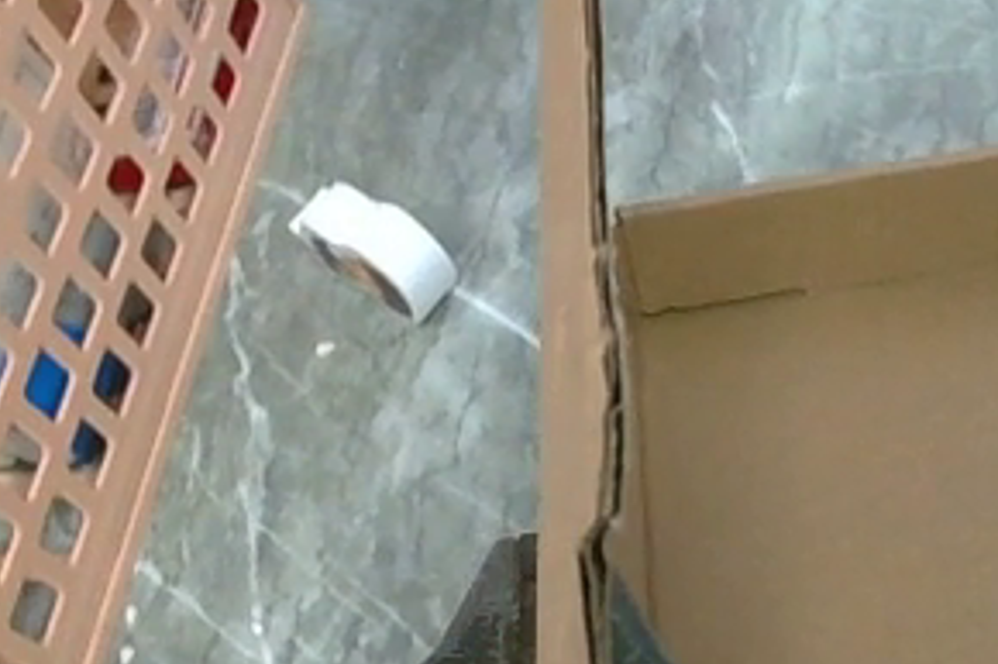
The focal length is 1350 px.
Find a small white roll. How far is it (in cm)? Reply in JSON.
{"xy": [359, 235], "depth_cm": 33.8}
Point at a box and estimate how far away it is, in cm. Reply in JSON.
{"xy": [985, 462], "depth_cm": 27.9}
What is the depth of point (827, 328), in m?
0.309
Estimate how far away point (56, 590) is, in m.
0.320
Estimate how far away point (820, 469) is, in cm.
28.7
